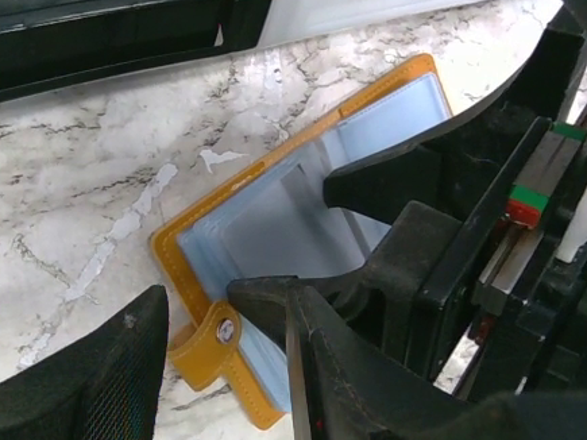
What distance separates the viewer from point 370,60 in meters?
0.265

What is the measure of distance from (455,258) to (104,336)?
0.067 m

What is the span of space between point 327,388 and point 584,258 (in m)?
0.075

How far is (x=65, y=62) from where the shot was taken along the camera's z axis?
0.164 metres

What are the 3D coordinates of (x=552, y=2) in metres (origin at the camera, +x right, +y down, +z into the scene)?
(0.139, -0.118, 0.325)

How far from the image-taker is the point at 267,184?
0.240 meters

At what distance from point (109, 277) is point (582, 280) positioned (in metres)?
0.154

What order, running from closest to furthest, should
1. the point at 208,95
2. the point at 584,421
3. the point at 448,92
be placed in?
1. the point at 584,421
2. the point at 208,95
3. the point at 448,92

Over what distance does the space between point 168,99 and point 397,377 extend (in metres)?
0.159

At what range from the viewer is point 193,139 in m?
0.224

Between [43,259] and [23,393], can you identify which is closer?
[23,393]

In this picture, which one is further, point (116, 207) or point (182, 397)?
point (182, 397)

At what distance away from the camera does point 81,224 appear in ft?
0.674

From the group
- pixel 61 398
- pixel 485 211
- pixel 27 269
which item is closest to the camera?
pixel 61 398

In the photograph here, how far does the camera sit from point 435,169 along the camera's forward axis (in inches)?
8.29

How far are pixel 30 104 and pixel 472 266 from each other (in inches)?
6.02

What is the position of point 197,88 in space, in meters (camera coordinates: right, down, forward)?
(-0.037, -0.050, 0.223)

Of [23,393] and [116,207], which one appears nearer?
[23,393]

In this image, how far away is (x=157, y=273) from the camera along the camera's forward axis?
0.731 ft

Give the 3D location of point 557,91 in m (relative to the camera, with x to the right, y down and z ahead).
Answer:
(0.074, -0.036, 0.169)

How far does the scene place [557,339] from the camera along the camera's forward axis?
0.141m

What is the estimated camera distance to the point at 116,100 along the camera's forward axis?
207 mm

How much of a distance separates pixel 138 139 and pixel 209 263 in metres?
0.055
